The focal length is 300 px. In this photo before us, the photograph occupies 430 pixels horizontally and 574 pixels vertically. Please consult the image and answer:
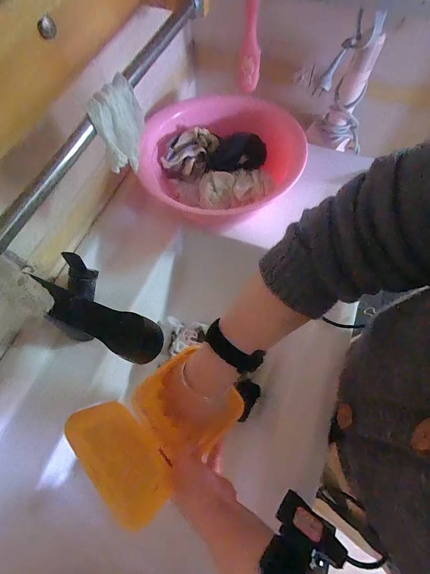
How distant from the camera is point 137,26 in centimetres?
42.5

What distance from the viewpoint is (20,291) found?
0.870 feet

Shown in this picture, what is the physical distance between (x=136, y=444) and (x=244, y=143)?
52.0 cm

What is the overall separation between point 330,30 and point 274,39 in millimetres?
112

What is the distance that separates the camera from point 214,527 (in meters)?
0.29

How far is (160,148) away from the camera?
0.55m

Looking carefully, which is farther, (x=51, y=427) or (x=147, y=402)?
(x=51, y=427)

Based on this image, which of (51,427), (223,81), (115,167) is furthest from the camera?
(223,81)

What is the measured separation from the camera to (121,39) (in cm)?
41.7

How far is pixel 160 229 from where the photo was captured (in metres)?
0.55

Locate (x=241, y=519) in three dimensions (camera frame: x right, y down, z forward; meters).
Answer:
(0.026, 0.233, 0.297)

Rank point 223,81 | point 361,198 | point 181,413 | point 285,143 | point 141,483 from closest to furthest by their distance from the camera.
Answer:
point 361,198 → point 141,483 → point 181,413 → point 285,143 → point 223,81

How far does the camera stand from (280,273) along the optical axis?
0.28 m

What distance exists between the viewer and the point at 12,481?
16.81 inches

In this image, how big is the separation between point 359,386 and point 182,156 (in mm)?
478

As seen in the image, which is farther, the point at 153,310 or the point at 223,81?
the point at 223,81

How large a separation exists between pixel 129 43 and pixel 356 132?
447mm

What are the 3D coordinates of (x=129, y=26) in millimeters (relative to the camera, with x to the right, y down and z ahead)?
(-119, -363, 414)

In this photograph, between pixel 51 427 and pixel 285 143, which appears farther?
pixel 285 143

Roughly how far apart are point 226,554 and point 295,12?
27.81 inches

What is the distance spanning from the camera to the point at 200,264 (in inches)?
22.67

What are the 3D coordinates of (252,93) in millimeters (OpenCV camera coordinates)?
(78, -402, 614)

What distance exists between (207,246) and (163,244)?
0.08 m
